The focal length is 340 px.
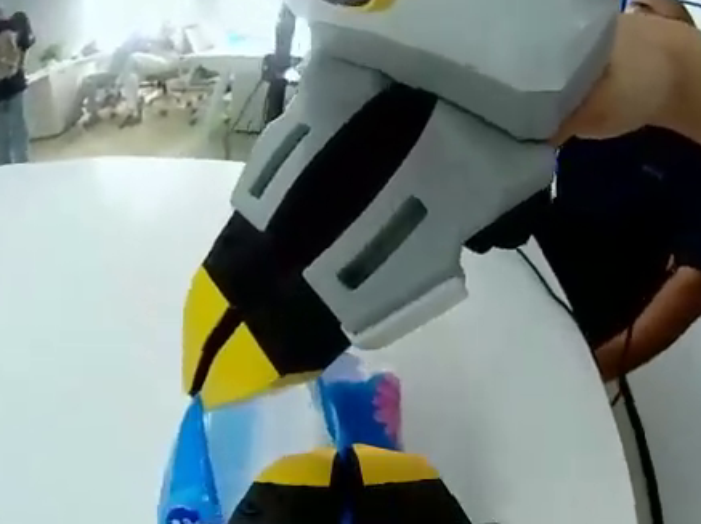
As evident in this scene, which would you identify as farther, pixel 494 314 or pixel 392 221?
pixel 494 314

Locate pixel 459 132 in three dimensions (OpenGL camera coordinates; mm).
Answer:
(24, 30, -70)

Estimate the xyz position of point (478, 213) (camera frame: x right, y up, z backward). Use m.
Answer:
(0.027, 0.011, -0.068)

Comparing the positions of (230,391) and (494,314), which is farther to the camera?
(494,314)

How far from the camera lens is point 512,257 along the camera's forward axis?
1.144 feet

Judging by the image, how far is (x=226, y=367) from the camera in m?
0.093

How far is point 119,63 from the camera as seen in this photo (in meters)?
2.409

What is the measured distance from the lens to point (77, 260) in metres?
0.233

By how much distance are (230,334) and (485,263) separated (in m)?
0.288

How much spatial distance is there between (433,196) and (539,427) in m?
0.210

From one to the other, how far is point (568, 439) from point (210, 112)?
2.951 metres

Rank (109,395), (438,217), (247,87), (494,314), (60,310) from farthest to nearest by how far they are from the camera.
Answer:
(247,87) > (494,314) > (60,310) > (109,395) > (438,217)

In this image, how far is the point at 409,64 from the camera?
0.066 meters

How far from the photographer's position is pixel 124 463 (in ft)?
0.422

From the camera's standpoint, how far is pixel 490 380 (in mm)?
219

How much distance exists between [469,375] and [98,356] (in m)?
0.258

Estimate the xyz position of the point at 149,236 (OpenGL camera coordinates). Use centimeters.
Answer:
(-18.3, 2.8, -27.2)

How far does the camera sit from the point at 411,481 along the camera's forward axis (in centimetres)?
7.6

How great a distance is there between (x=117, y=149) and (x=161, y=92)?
1.043 m

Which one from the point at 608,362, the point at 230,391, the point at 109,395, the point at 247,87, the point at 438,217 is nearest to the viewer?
the point at 438,217

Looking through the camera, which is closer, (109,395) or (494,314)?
(109,395)

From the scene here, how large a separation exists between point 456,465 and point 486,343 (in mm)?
106

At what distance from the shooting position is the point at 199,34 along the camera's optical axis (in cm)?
250.8
